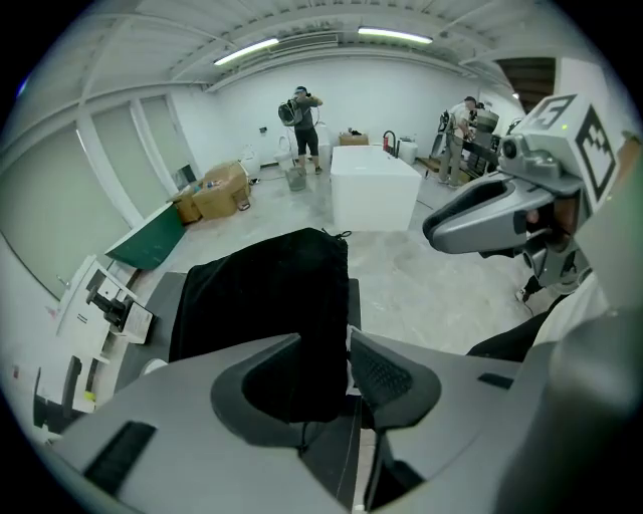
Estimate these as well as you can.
Is the spot at pixel column 246, row 189 nearer the camera than the spot at pixel column 228, row 134, or is it the reverse?
spot at pixel column 246, row 189

Which is closer to where the photo was taken from, the spot at pixel column 327, row 179 or the spot at pixel column 341, row 212?
spot at pixel column 341, row 212

Guess how far the spot at pixel column 349, row 124 is from the lens. (in feet) Just the number.
9.1

